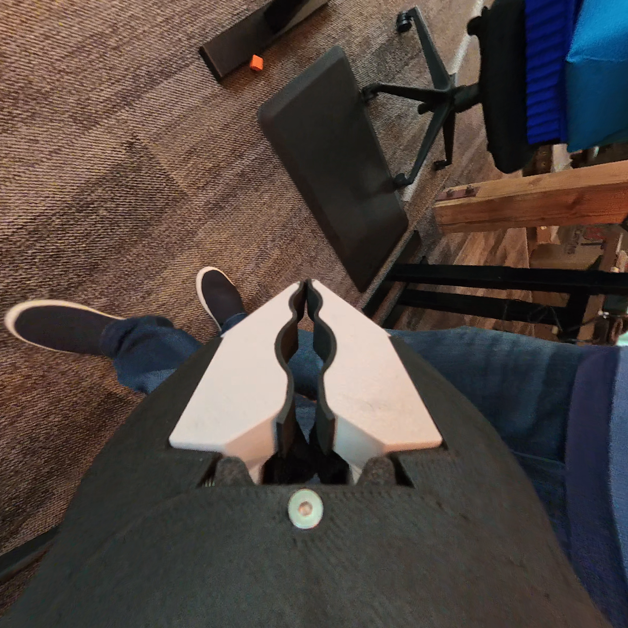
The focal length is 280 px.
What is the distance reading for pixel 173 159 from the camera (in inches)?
28.48

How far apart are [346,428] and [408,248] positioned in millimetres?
1533

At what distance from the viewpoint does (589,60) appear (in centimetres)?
72.9

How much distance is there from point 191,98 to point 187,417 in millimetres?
931

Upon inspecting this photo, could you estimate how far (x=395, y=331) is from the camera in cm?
38.5

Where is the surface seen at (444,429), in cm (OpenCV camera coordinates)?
(3.1, 2.7, 6.7)

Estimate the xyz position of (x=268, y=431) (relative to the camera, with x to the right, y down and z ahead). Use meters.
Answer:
(-0.011, 0.028, 0.068)

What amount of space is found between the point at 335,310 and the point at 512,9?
3.884 ft

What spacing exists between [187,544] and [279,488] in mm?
16

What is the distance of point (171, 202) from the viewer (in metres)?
0.73

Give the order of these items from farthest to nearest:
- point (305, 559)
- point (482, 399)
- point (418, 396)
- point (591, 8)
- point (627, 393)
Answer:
point (591, 8)
point (482, 399)
point (627, 393)
point (418, 396)
point (305, 559)

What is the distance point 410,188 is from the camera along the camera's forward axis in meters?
1.44

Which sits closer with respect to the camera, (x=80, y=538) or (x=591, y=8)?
(x=80, y=538)

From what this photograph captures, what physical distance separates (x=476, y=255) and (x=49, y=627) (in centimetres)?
251.6

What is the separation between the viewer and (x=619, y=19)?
0.69m

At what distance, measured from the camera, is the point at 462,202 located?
1504 mm

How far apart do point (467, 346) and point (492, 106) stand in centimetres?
105.3

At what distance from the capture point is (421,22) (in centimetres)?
112.1

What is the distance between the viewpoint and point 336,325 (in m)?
0.10

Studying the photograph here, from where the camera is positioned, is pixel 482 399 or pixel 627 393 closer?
pixel 627 393

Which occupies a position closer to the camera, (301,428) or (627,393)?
(627,393)

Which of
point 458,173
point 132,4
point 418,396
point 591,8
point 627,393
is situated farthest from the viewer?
point 458,173

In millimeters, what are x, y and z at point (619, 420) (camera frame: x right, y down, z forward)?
(150, 52, 142)
